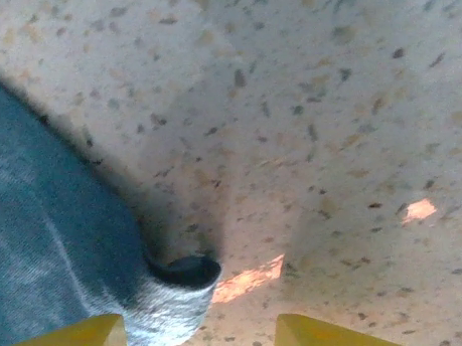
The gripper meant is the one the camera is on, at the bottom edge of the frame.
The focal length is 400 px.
The blue cloth at 1,243: still ahead of the fingertips after they advance 5 cm in the direction they face? Return a boolean.
False
Does the blue cloth at 1,243 appear on the left or right relative to the tool tip?
Left.
